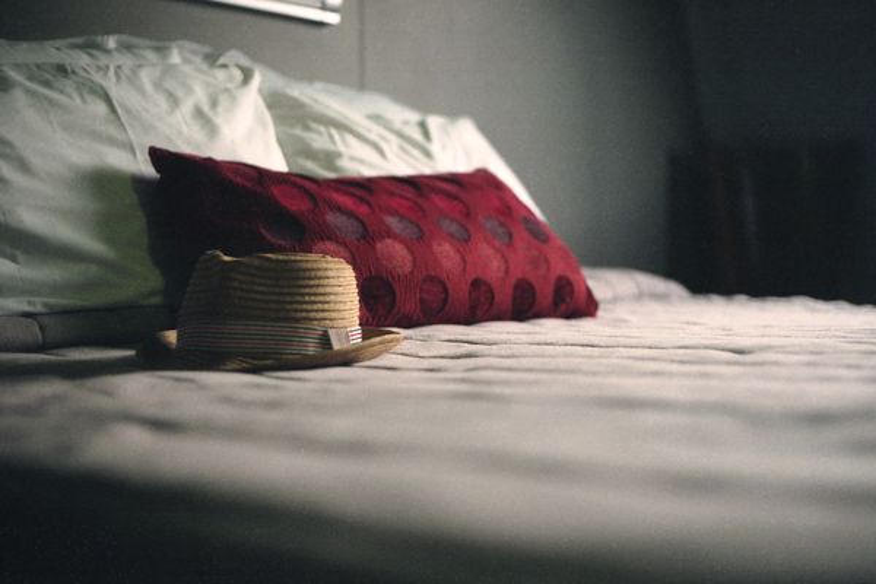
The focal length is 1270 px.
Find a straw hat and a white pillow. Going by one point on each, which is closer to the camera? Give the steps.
Straw hat: at (269, 316), depth ≈ 127.0 cm
White pillow: at (378, 140), depth ≈ 201.5 cm
Depths: 127.0 < 201.5
Answer: straw hat
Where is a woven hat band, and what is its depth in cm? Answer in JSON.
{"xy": [263, 337], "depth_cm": 126.7}
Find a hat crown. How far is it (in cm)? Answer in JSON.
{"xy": [272, 291], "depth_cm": 127.1}
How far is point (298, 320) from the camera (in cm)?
127.8
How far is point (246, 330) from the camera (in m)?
1.266
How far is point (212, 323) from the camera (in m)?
1.274
